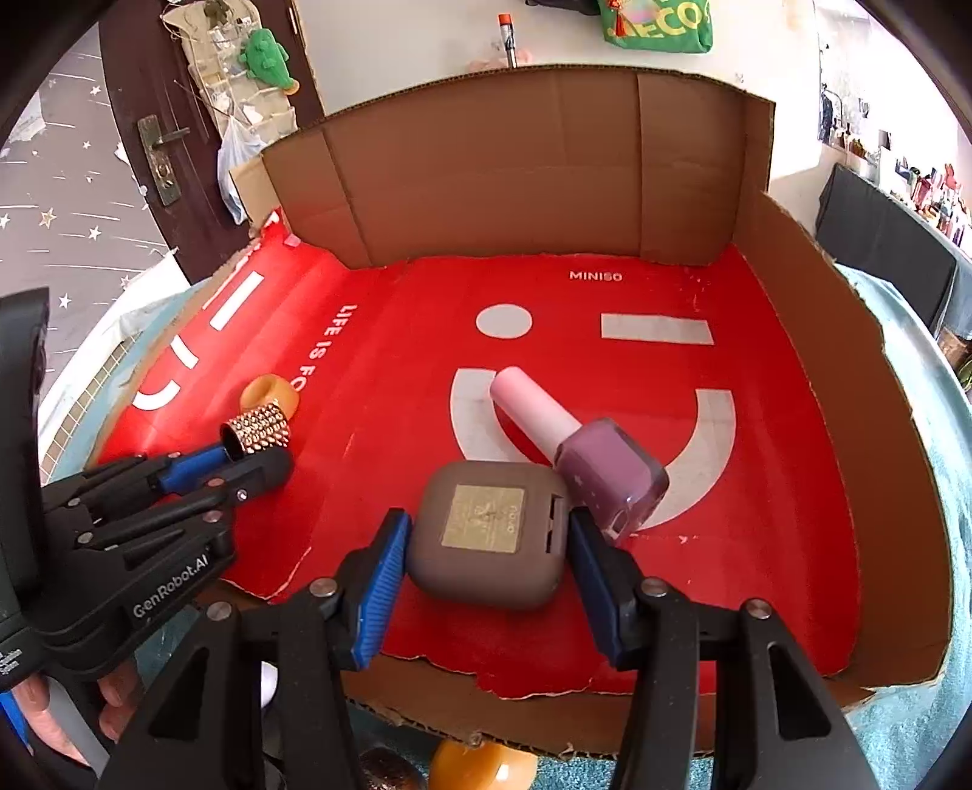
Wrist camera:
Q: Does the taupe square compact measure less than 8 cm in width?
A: yes
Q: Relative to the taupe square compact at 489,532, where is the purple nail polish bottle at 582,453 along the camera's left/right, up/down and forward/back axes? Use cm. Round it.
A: 3 cm to the right, 2 cm up, 1 cm forward
